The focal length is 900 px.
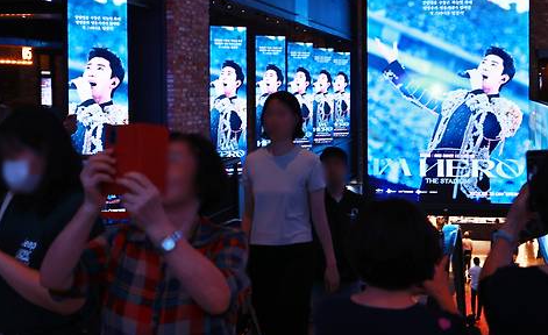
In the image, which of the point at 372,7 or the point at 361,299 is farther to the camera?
the point at 372,7

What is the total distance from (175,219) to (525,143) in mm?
22242

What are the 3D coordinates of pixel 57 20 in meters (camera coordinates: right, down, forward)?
(-3.93, -2.68, 16.39)

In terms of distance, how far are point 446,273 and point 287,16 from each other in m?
15.1

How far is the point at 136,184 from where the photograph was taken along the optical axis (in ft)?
5.90

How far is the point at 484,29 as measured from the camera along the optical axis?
79.9 feet

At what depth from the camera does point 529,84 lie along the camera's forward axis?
80.5 ft

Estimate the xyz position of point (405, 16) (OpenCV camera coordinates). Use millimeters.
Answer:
(3616, -4146, 24492)

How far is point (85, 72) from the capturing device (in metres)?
9.67

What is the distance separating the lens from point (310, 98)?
20.2 metres

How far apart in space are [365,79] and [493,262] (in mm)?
22678

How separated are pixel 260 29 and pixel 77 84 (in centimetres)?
1022

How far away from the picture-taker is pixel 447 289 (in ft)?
7.51

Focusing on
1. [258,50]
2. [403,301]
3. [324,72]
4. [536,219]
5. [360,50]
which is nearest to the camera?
[403,301]

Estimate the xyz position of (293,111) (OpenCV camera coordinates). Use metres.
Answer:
(0.10, -0.27, 4.34)

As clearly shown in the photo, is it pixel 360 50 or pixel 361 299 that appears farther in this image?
pixel 360 50

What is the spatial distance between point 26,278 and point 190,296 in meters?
0.42

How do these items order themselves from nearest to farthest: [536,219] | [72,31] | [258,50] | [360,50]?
[536,219]
[72,31]
[258,50]
[360,50]

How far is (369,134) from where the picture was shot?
80.1 ft

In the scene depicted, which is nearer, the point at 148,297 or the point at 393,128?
the point at 148,297

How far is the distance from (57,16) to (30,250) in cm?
1381

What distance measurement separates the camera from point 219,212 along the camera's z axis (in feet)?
27.2

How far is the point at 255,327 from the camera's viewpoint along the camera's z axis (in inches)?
120
